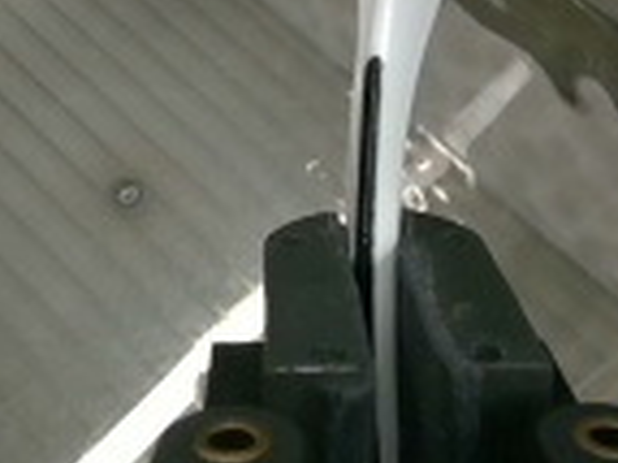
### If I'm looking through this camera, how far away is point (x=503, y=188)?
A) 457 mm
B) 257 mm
B) 257 mm

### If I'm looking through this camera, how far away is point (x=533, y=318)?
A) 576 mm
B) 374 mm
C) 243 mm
C) 243 mm

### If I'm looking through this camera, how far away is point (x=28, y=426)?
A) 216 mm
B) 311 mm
A) 216 mm

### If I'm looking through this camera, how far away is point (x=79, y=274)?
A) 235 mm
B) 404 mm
A) 235 mm

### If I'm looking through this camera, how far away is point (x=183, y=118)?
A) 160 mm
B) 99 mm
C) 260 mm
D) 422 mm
C) 260 mm

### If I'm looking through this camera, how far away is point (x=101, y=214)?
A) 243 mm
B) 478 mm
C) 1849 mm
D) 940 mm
A) 243 mm

